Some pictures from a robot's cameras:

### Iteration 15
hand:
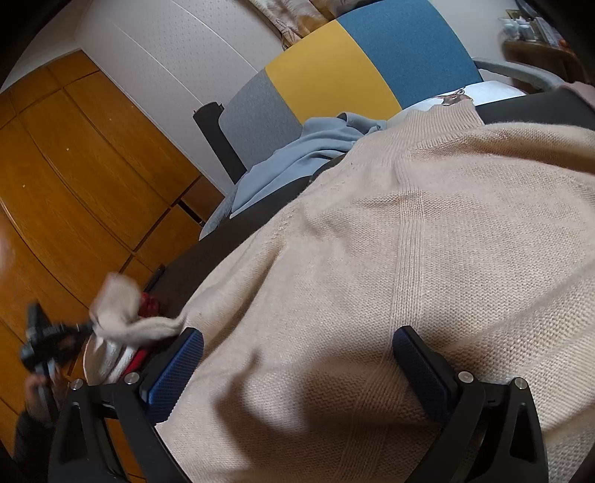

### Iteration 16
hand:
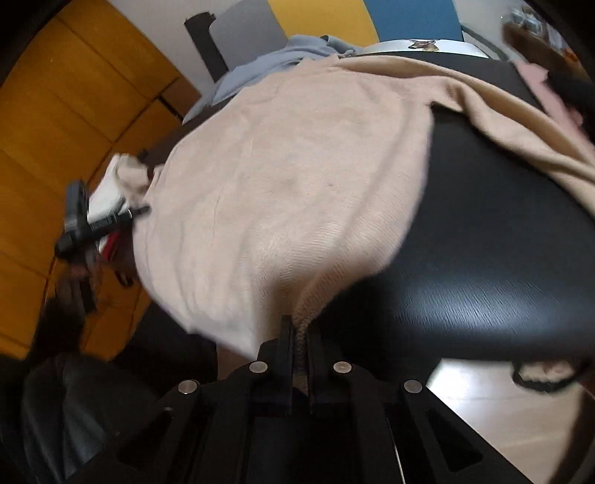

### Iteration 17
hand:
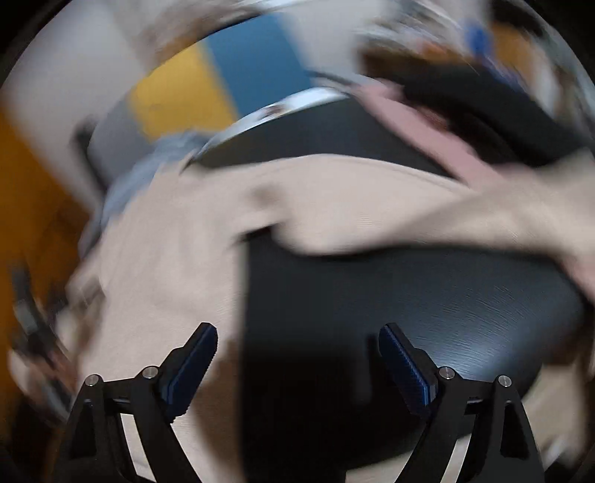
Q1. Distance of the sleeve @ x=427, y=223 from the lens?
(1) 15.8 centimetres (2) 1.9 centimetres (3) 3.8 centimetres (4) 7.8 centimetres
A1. 1

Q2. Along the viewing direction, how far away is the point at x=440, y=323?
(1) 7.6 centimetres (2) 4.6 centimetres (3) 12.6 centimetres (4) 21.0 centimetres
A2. 3

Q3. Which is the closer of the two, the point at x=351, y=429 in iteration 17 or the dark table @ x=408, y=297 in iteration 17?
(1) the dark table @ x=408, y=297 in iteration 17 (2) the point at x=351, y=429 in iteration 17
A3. 2

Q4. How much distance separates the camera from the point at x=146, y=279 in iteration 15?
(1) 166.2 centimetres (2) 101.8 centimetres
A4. 2

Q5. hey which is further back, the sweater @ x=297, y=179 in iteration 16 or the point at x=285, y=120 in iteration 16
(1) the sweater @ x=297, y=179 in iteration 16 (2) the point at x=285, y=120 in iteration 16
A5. 2

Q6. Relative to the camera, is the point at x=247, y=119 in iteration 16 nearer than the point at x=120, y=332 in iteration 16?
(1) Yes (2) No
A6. 1

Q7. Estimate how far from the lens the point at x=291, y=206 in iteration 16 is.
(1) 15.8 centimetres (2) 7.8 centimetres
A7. 1

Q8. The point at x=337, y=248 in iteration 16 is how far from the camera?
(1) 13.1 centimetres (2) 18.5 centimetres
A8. 1

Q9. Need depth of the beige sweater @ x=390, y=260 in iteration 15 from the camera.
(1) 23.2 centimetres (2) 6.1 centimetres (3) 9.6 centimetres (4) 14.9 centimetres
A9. 4

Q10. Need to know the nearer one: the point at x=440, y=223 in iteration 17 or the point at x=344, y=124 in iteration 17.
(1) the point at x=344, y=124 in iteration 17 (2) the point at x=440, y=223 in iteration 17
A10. 2

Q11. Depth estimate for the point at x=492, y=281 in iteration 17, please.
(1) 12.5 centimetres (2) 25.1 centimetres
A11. 1

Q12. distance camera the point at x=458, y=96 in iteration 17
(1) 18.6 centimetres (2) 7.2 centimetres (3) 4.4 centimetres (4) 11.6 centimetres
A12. 1

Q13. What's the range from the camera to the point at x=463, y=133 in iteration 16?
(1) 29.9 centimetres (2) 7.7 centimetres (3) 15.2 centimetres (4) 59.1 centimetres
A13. 3

